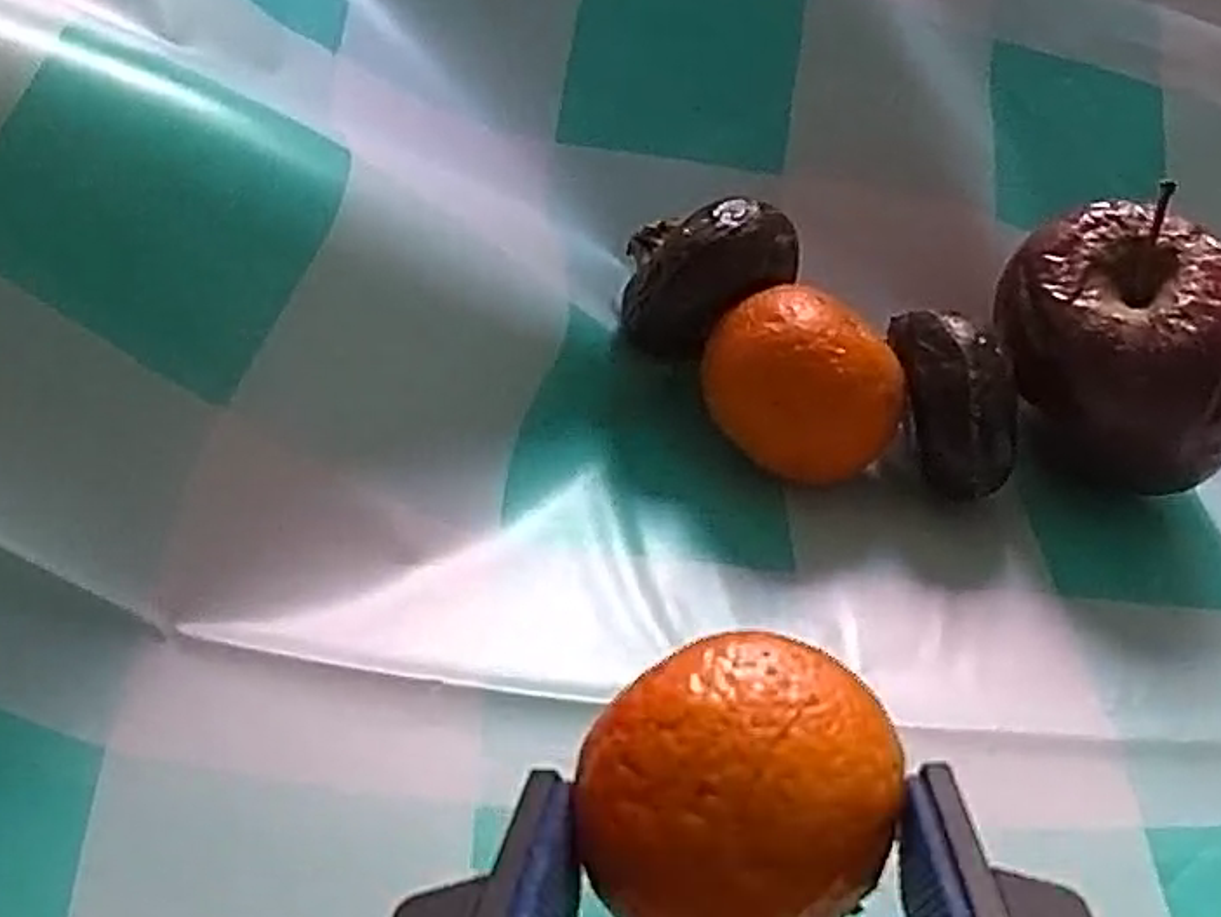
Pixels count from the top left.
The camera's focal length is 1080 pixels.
To bring the dark shrivelled fruit seen at [710, 251] to the wrinkled dark-red apple, is the motion to the right or to the left in the image?
=> right
Answer right or left: where is the wrinkled dark-red apple relative to the orange tangerine in the photo?
=> right
vertically in the picture, does the wrinkled dark-red apple go down or up to reach the orange tangerine?
=> down
Along the camera's depth axis, is the wrinkled dark-red apple farther or closer than the orange tangerine?
=> farther
With respect to the picture, does the orange tangerine head down or up to reach the dark shrivelled fruit seen at [710, 251]?
=> up
